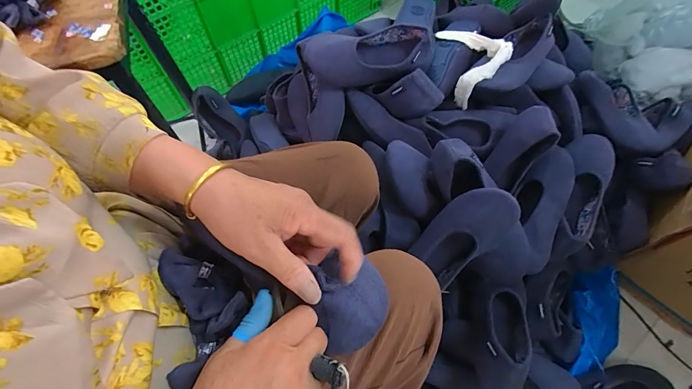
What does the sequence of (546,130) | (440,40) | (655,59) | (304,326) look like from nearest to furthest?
(304,326) < (546,130) < (440,40) < (655,59)

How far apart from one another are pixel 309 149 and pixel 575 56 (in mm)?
888

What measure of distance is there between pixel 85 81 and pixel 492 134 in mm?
638

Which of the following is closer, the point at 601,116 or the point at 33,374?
the point at 33,374

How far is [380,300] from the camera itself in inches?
11.73

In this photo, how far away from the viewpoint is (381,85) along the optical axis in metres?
0.735

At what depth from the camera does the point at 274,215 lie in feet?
0.850

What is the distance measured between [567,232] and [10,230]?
2.317ft

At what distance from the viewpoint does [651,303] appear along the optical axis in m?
0.772

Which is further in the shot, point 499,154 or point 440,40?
point 440,40

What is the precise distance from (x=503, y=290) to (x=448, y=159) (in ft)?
0.925

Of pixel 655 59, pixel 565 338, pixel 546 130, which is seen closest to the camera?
pixel 546 130

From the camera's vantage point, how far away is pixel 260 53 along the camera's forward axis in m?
1.104

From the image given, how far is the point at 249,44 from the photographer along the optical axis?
1044 millimetres

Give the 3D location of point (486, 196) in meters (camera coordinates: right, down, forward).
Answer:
(0.213, 0.003, 0.517)

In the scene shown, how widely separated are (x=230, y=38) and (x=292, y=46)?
0.683 feet

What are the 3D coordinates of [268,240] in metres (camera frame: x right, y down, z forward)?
(-0.058, 0.034, 0.257)

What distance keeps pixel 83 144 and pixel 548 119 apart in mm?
652

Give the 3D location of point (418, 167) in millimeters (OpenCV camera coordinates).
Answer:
(128, -47, 598)

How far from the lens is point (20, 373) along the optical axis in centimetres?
14.9

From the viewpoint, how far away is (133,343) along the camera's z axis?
23.4 cm

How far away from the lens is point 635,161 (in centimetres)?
72.0

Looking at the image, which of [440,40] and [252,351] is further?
[440,40]
